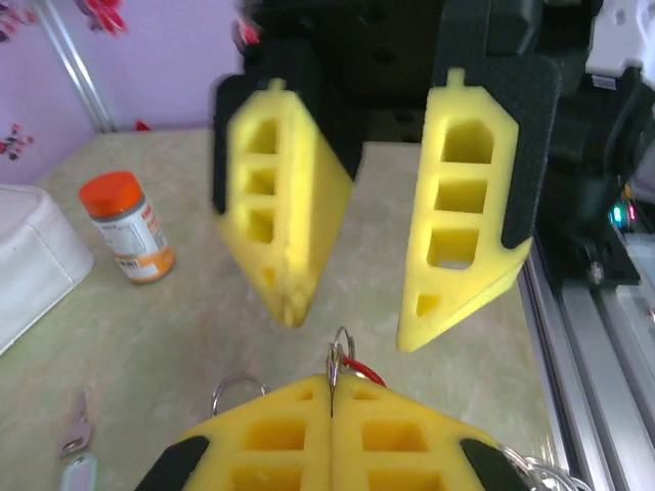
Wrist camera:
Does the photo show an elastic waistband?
No
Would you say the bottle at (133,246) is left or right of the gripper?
left
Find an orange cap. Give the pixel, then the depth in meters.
(111,192), 0.36 m
